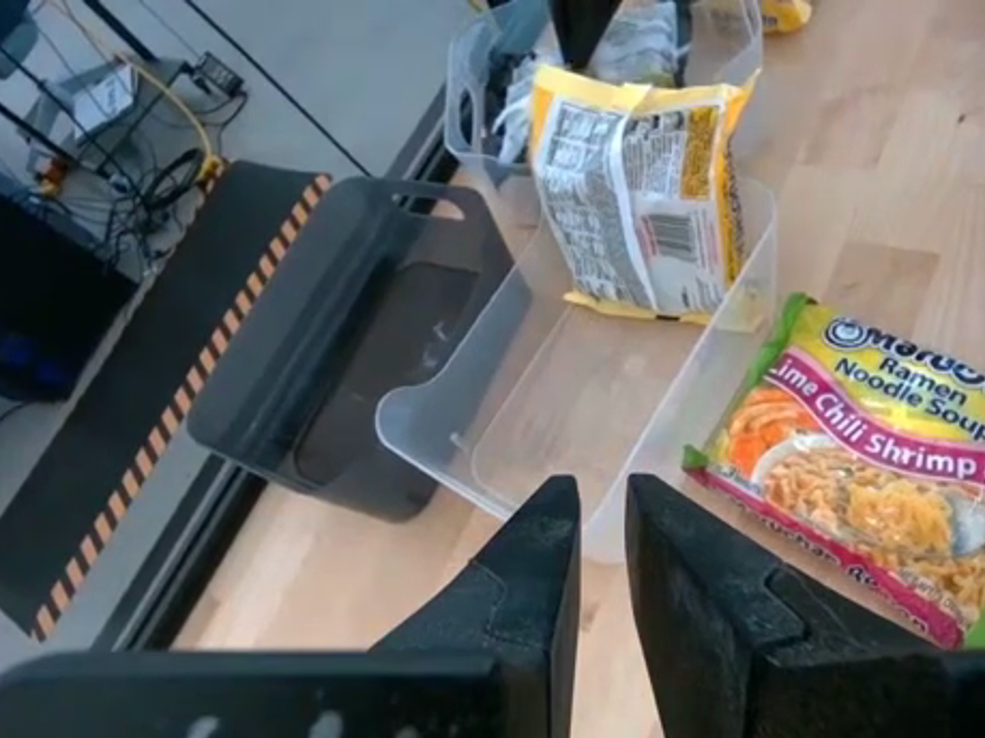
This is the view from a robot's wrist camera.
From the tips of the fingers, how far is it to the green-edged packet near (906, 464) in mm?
225mm
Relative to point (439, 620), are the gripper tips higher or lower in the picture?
higher
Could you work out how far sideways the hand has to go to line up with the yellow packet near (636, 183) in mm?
31mm to the right
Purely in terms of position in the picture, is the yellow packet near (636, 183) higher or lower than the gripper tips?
higher
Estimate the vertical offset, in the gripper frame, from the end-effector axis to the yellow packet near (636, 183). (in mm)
37mm up
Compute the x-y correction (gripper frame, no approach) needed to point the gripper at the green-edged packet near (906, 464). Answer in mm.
139mm to the right, 70mm down
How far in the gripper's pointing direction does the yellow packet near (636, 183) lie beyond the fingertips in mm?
237mm
